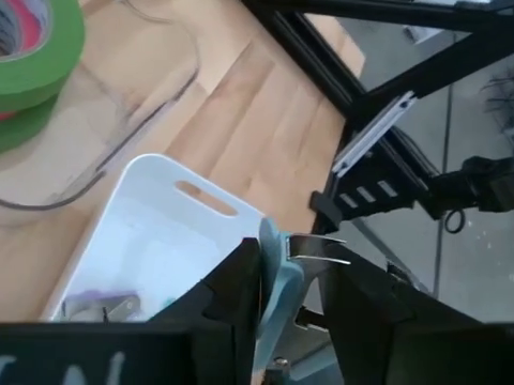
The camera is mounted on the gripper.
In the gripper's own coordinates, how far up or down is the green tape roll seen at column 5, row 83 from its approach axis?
0.049 m up
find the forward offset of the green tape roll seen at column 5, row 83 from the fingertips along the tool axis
approximately 0.103 m
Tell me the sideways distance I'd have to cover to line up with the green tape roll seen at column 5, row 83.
0.151 m to the left
